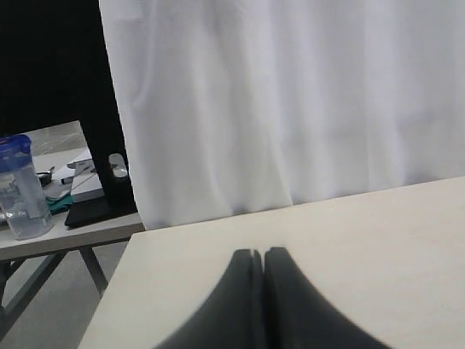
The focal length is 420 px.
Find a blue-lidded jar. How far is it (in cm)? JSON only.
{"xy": [18, 189], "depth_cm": 77.5}
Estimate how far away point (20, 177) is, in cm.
76.6
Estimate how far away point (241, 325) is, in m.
0.076
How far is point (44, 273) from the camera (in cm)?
120.6
